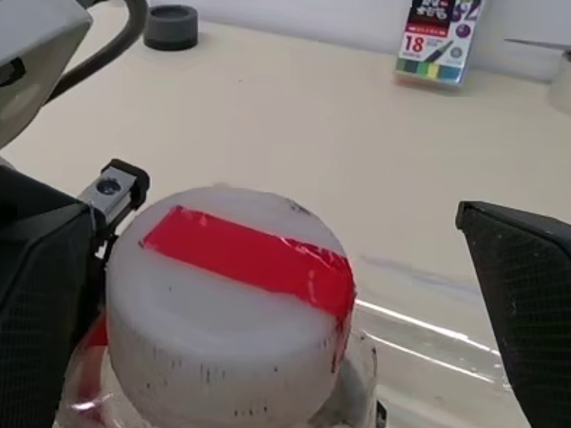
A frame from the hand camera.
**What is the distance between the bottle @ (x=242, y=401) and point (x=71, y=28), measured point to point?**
around 6.7 centimetres

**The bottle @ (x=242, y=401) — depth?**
around 9.1 centimetres

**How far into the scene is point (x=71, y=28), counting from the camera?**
around 9.1 centimetres

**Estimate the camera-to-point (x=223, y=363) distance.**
around 8.7 centimetres

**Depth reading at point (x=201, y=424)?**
around 9.4 centimetres

